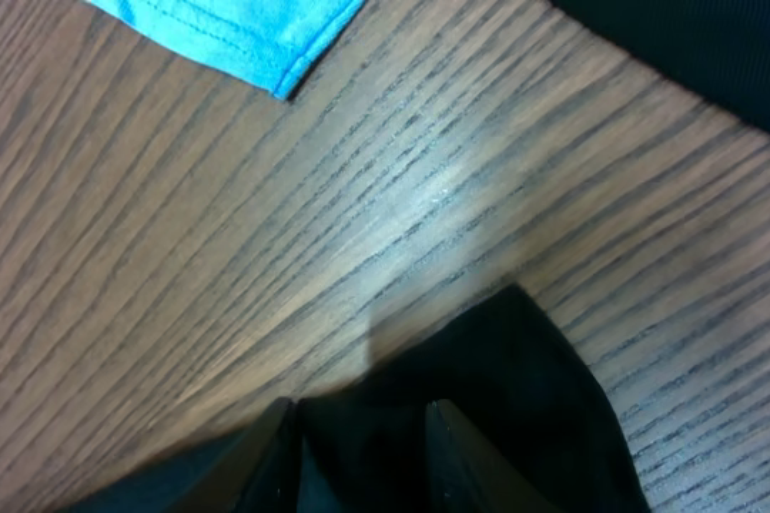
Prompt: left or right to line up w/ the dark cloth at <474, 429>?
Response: The answer is right.

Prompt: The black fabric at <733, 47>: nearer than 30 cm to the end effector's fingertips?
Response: Yes.

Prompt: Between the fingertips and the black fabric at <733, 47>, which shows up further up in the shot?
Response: In the shot, the black fabric at <733, 47> appears further up.

